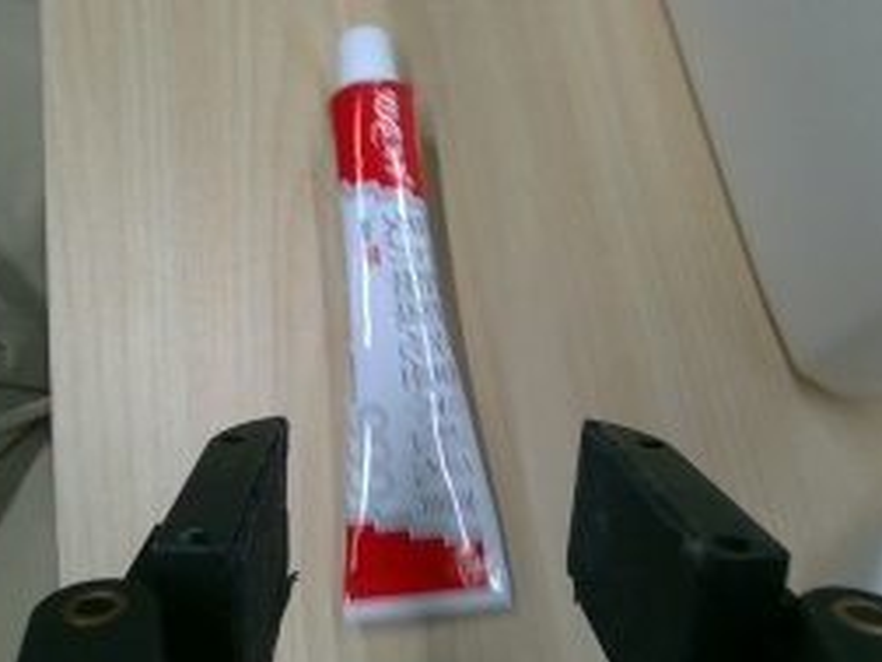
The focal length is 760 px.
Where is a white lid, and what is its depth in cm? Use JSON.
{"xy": [365, 50], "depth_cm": 17.7}
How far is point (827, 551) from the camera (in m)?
0.159
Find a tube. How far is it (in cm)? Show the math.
Pixel: (425, 565)
Opposite edges: (416, 119), (427, 613)
Span in pixels = sqrt((427 - 416)^2 + (613 - 119)^2) = 494 px
Physical span: about 11.1 cm
Depth = focal length * physical span / span in pixels = 760 * 11.1 / 494 = 17.1 cm
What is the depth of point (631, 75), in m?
0.192
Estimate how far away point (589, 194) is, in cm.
18.5
